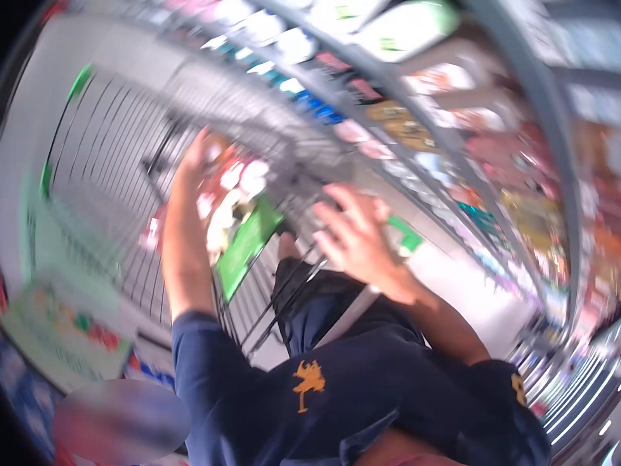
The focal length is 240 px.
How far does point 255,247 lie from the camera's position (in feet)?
1.814

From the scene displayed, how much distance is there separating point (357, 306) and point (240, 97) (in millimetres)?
1059

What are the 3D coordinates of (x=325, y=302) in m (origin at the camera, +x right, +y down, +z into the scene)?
(0.038, 0.182, 0.608)

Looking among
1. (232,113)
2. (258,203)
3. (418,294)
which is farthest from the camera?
(232,113)

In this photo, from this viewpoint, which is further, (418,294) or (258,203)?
(258,203)

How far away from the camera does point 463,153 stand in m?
0.505

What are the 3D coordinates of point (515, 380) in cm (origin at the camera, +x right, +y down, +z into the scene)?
(27.8, 21.1, 18.9)

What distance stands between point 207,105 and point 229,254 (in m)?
0.771

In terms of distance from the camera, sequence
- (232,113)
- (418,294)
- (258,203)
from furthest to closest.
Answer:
(232,113), (258,203), (418,294)

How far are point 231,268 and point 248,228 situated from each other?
0.374ft

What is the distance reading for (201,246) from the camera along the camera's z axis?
360mm

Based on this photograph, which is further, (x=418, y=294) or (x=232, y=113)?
(x=232, y=113)

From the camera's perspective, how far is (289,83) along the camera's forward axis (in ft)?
2.402

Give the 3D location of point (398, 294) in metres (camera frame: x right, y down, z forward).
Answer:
(0.130, 0.093, 0.329)

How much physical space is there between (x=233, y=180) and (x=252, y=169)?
6.8cm

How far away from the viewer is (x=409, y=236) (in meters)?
0.364

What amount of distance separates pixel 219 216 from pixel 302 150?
663 mm

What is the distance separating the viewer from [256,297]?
75.0 cm

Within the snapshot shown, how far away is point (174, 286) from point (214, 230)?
359 millimetres

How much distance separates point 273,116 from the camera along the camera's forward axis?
101.8 centimetres

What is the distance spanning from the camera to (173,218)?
1.139 feet

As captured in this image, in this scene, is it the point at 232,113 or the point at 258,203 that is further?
the point at 232,113

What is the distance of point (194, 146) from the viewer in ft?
1.475
